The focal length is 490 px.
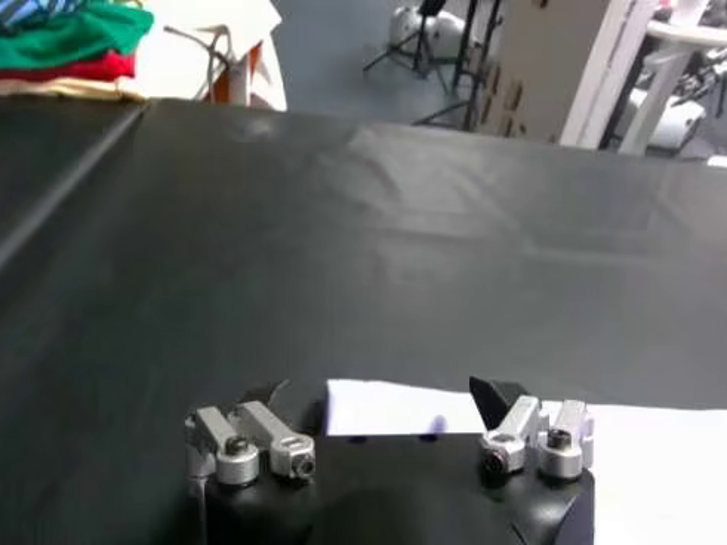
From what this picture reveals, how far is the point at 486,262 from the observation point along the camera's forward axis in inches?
14.17

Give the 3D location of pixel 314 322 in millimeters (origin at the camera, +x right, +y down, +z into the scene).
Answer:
(-29, 30, 294)

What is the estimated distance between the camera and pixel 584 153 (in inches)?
20.82

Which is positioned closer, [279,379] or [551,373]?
[279,379]

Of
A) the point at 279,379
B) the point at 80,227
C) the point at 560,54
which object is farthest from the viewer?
the point at 560,54

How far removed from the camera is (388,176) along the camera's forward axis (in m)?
0.44

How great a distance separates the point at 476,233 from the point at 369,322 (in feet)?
0.45

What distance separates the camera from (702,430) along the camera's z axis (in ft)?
0.80

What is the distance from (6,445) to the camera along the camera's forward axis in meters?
0.21

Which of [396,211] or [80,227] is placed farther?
[396,211]

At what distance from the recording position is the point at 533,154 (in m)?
0.51

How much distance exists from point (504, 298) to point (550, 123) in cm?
115.2

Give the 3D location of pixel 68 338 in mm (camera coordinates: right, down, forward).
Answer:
(-160, 36, 262)

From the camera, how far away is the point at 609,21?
3.563ft

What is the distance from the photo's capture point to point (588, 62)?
44.93 inches

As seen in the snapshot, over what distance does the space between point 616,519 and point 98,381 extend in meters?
0.25

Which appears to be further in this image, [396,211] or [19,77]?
[19,77]

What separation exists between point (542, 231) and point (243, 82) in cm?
80.9

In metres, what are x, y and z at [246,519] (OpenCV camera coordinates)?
(-0.033, 0.069, 0.136)

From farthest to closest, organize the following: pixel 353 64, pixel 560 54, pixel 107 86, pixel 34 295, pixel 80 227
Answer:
pixel 353 64 → pixel 560 54 → pixel 107 86 → pixel 80 227 → pixel 34 295

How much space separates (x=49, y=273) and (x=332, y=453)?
0.23 metres

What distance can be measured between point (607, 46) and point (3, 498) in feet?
4.33

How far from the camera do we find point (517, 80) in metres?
1.54
